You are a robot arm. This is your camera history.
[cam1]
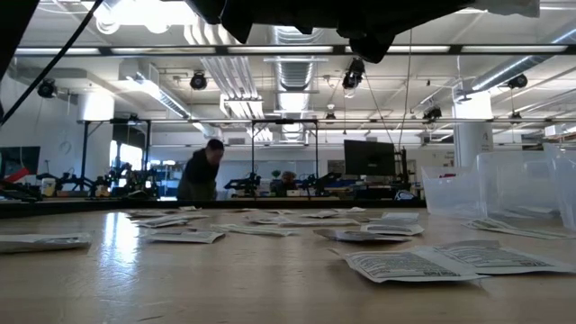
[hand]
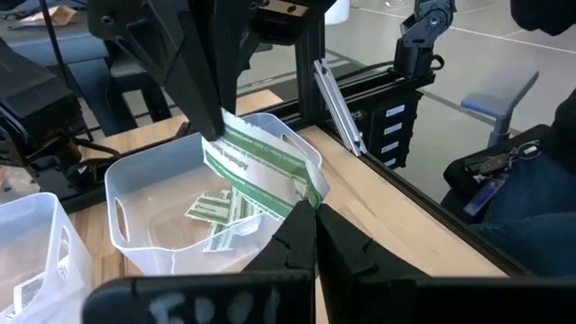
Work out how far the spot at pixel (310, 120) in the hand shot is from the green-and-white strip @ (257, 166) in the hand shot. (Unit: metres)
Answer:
about 0.370 meters
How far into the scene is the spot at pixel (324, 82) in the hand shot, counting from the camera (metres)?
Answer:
about 0.424 meters
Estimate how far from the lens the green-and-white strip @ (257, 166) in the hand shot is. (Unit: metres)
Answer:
about 0.117 meters
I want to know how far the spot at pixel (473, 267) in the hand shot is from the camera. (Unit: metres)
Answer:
about 0.268 meters
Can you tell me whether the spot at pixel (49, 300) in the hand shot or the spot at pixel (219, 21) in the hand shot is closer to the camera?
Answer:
the spot at pixel (219, 21) in the hand shot
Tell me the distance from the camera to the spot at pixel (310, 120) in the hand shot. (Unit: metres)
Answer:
about 0.477 meters
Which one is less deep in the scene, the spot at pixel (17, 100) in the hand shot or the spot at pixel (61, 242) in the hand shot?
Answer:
the spot at pixel (61, 242) in the hand shot
